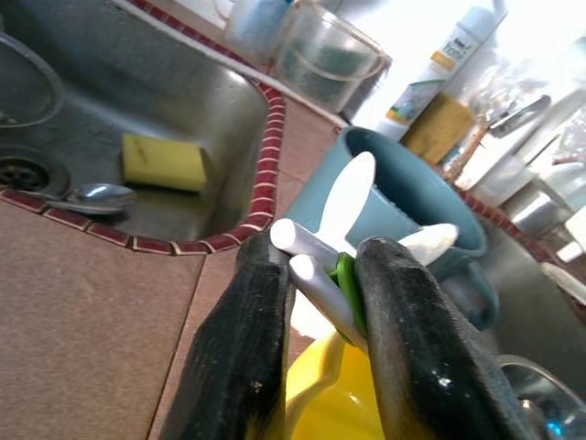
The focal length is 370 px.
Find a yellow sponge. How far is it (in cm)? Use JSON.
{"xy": [161, 162], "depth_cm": 44.8}
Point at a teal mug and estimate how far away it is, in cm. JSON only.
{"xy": [409, 197], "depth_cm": 21.8}
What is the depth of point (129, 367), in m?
0.149
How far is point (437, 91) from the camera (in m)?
0.471
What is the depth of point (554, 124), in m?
0.478
